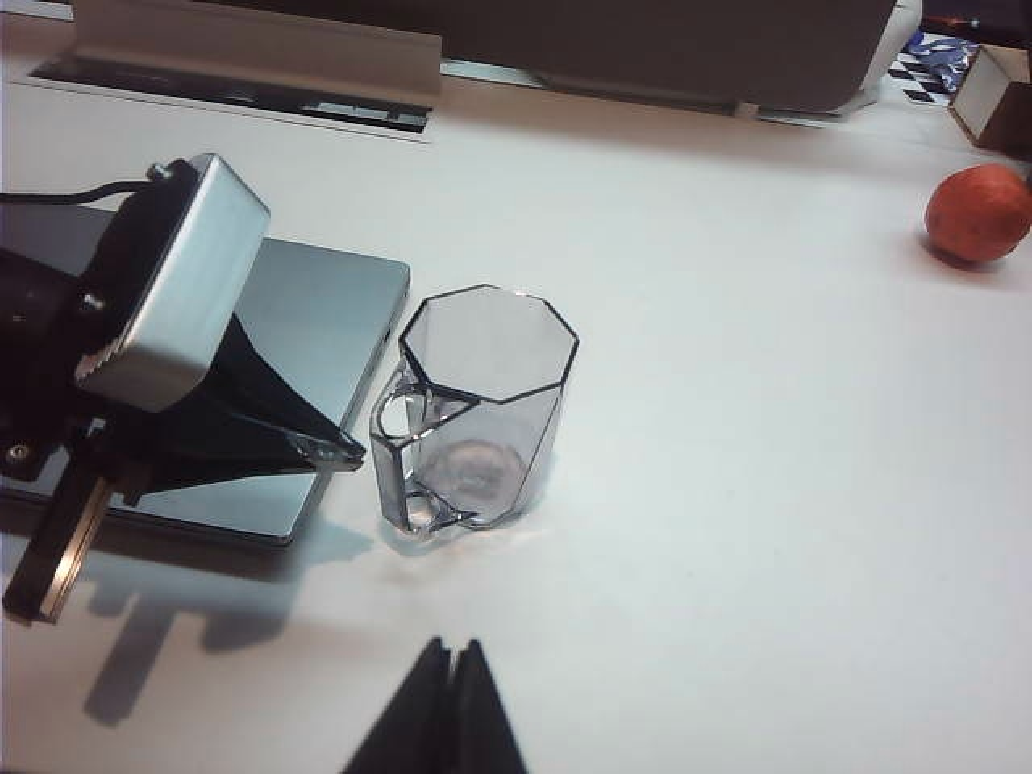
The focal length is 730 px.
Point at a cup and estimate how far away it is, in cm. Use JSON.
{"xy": [463, 420], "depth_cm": 31.2}
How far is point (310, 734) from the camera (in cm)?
29.8
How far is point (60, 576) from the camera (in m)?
0.230
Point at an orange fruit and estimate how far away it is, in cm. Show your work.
Pixel: (979, 208)
Edges: (978, 166), (978, 260)
Size in the image = 260 - 166 = 94 px
Actual size ≈ 7.4 cm
Distance = focal length × actual size / size in the image = 730 × 7.4 / 94 = 57.5 cm
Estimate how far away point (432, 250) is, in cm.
54.8
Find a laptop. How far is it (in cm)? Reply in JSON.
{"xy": [316, 310], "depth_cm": 45.4}
